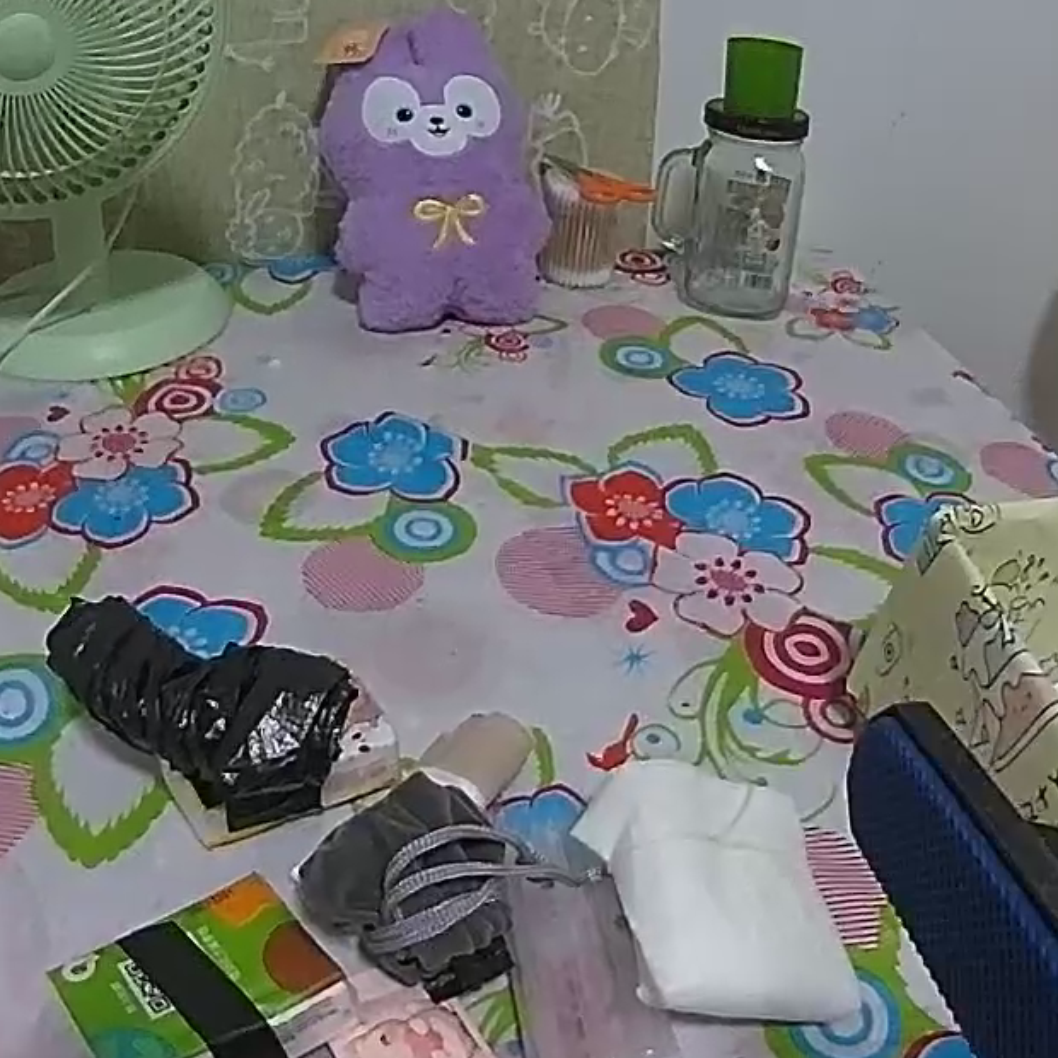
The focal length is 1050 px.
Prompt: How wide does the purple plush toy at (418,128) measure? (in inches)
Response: About 4.8 inches.

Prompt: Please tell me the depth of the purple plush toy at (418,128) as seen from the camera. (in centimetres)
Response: About 66.3 centimetres.

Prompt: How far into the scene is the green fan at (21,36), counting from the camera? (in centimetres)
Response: About 47.3 centimetres.

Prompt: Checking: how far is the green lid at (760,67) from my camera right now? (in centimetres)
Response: About 63.3 centimetres.

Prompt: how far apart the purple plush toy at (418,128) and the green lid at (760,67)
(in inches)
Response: About 8.9 inches.

